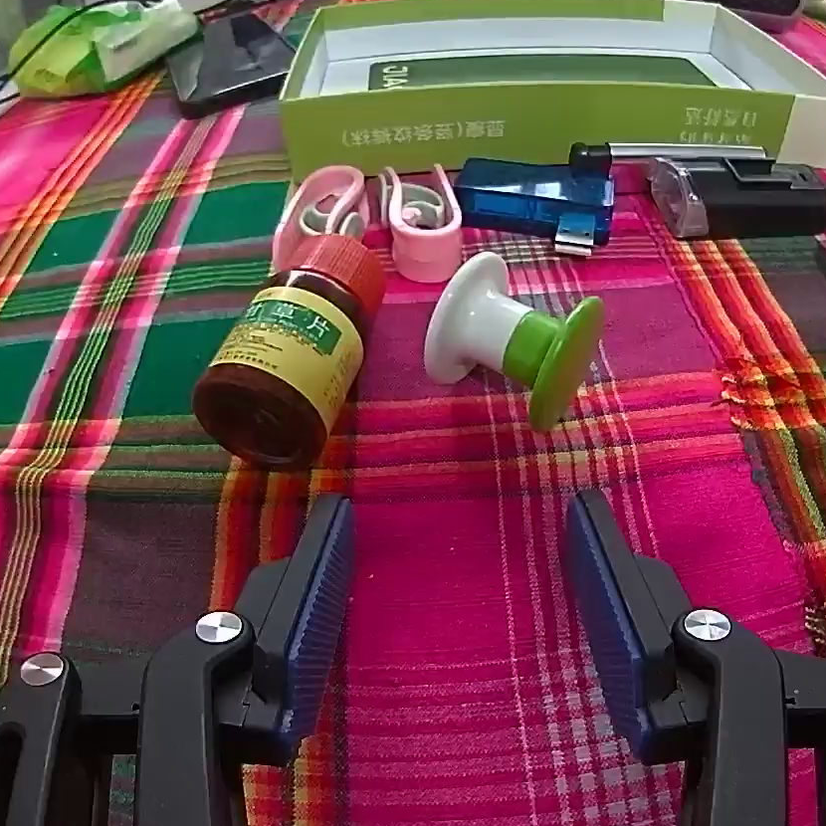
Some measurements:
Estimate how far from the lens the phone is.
322 millimetres
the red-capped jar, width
29 millimetres
